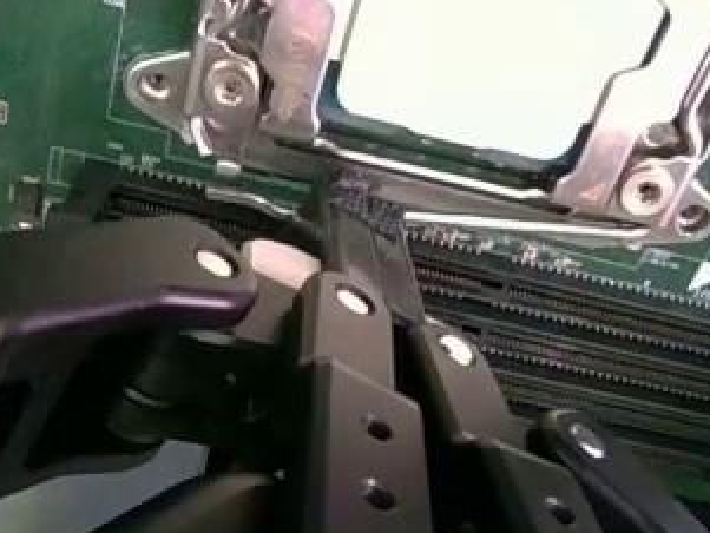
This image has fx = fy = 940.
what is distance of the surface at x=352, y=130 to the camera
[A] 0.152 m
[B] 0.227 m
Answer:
[A]
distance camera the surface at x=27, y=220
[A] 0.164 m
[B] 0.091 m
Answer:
[A]
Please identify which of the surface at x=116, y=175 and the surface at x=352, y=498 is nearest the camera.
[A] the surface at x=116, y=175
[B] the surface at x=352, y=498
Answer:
[B]
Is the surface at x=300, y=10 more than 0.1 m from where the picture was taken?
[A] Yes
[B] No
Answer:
[A]
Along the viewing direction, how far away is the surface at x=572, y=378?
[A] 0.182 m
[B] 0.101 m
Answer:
[A]
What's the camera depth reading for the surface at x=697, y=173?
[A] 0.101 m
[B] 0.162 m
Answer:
[B]
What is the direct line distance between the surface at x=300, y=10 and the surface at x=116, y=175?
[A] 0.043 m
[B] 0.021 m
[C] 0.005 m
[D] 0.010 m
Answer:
[A]
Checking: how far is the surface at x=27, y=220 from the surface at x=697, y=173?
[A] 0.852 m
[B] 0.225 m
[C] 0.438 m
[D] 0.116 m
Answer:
[D]
